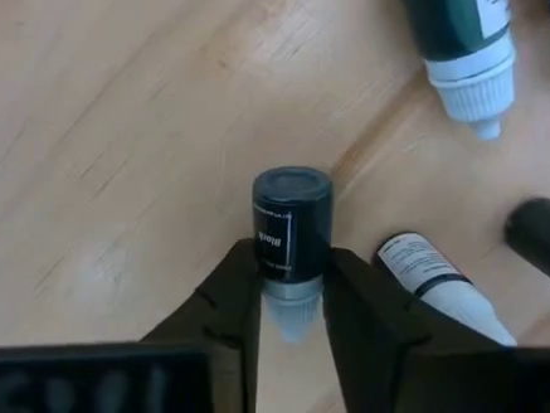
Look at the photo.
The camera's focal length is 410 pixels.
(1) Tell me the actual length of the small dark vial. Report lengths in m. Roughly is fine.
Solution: 0.05
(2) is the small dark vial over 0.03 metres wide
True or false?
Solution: false
